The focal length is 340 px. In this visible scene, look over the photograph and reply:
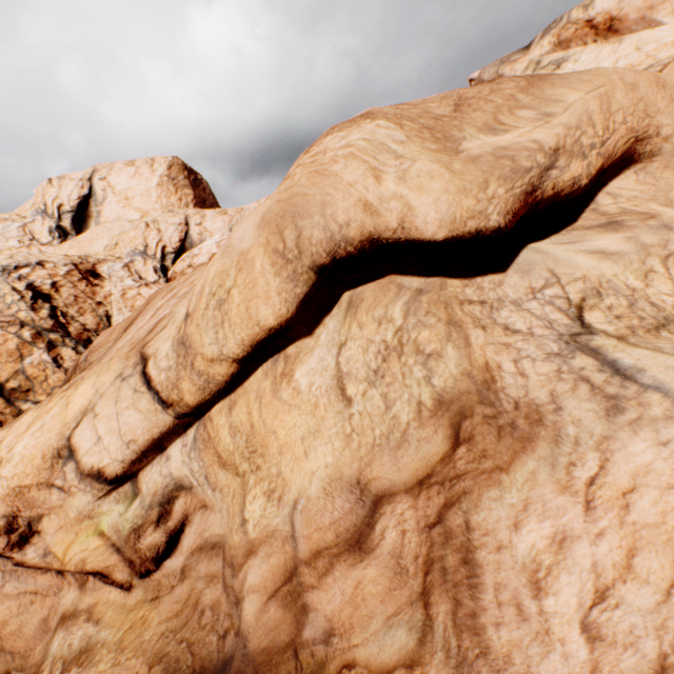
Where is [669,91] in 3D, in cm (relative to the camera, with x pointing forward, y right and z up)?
(684, 674, 499)

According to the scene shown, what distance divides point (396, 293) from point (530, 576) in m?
4.91

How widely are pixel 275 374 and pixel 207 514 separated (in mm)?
3618

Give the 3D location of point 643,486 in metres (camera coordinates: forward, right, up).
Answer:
(4.16, 3.79, -1.84)

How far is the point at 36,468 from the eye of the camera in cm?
714

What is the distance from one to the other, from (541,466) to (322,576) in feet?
12.8

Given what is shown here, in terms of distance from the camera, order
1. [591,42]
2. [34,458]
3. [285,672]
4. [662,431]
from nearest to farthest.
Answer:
[662,431] < [285,672] < [34,458] < [591,42]

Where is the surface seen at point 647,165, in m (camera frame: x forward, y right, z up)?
(7.05, 6.49, 3.58)

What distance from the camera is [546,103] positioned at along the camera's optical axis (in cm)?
667

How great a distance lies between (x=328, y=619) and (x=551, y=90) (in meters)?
10.9

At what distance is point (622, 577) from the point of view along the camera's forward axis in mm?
4234

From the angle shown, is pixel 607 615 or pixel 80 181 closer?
pixel 607 615

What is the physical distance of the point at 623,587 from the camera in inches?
166

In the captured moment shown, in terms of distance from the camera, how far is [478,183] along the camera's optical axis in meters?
5.82

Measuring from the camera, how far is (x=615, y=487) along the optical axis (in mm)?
4242

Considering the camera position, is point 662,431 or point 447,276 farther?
point 447,276

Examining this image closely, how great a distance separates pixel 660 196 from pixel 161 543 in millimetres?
12602

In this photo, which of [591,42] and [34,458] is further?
[591,42]

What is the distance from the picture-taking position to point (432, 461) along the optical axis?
19.4ft

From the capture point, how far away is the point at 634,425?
14.1 ft

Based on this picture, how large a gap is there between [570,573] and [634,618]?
78 centimetres

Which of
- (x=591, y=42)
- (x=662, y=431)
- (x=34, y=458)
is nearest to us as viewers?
(x=662, y=431)

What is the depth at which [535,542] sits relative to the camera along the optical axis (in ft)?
15.3
